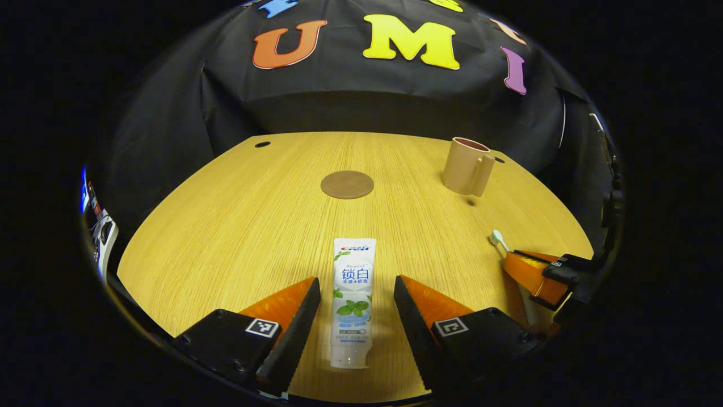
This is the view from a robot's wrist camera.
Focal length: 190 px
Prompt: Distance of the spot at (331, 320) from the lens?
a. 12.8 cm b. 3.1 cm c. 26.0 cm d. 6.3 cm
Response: a

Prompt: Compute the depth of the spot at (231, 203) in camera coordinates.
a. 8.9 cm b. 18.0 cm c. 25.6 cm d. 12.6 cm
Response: c

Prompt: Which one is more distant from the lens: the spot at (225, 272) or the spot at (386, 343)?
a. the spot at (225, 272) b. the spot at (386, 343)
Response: a

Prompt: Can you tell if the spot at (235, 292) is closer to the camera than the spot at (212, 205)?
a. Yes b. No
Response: a

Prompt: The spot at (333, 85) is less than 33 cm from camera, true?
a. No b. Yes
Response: a

